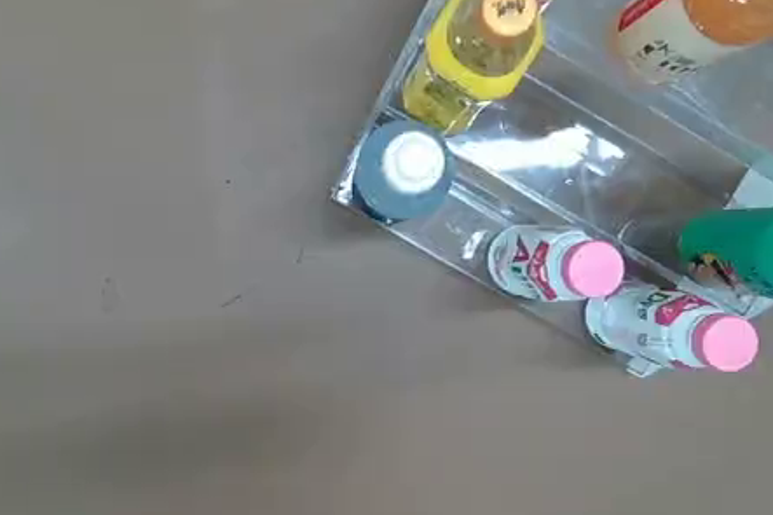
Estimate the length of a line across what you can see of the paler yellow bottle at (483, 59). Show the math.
Physical span ≈ 5.7 cm
Opposite edges: (433, 27), (516, 81)
Span in the image = √((516 - 433)² + (81 - 27)²) = 99 px
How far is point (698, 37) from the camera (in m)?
0.36
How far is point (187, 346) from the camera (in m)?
0.66
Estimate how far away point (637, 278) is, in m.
0.60
